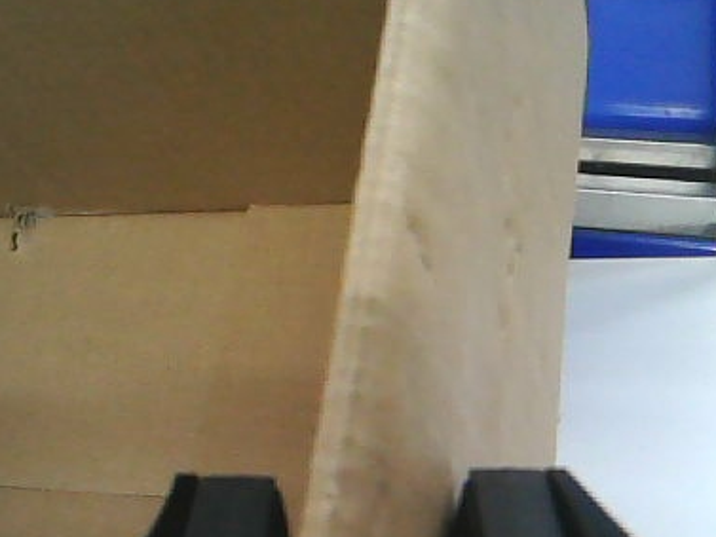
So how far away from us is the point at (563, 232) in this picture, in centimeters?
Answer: 21.7 cm
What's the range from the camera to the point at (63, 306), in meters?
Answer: 0.400 m
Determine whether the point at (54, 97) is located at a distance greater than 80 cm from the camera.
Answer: Nope
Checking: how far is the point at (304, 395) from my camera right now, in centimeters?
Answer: 35.8 cm
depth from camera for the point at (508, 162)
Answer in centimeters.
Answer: 15.0 cm
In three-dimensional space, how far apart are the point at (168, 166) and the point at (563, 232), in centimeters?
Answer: 19.7 cm
